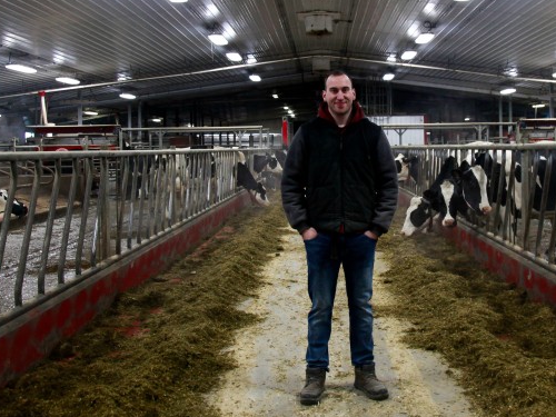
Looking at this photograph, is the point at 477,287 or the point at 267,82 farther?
the point at 267,82

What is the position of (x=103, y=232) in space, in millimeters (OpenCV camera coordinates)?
(-1567, 203, 5526)

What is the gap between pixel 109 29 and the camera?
13.9 meters

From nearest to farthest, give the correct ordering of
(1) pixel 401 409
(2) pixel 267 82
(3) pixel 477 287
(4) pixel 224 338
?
(1) pixel 401 409 → (4) pixel 224 338 → (3) pixel 477 287 → (2) pixel 267 82

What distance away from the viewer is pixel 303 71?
2484 cm

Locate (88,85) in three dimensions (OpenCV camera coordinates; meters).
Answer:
(-6.61, -4.45, 20.80)

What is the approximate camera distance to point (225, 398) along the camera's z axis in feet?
11.3

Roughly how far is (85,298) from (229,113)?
105 ft

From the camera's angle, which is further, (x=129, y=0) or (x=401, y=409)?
(x=129, y=0)

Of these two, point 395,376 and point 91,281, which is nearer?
point 395,376

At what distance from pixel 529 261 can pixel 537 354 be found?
5.06 ft

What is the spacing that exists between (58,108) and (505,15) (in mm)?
22786

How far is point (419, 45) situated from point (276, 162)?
18.9 ft

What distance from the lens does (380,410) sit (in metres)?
3.19

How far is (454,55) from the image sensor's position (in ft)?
57.6

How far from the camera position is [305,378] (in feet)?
11.8

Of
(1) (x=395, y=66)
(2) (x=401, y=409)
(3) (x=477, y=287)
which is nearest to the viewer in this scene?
(2) (x=401, y=409)

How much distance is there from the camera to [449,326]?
4.22 meters

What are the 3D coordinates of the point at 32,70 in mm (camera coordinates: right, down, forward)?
(-7275, -4225, 17895)

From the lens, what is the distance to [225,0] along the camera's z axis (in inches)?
476

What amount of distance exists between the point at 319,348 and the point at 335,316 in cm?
147

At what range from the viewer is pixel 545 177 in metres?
4.73

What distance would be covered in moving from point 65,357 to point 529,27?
1284 cm
